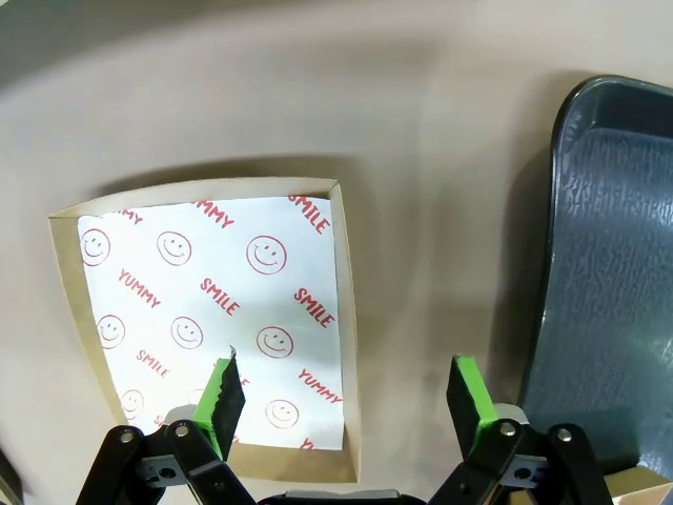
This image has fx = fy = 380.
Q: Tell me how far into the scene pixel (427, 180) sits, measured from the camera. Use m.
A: 0.147 metres
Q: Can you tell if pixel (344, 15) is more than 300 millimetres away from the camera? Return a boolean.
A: false
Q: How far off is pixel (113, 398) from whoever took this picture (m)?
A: 0.169 metres
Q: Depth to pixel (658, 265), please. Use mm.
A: 142 millimetres
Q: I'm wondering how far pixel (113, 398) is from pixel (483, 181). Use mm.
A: 208 millimetres
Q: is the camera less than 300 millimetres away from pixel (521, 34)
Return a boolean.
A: true
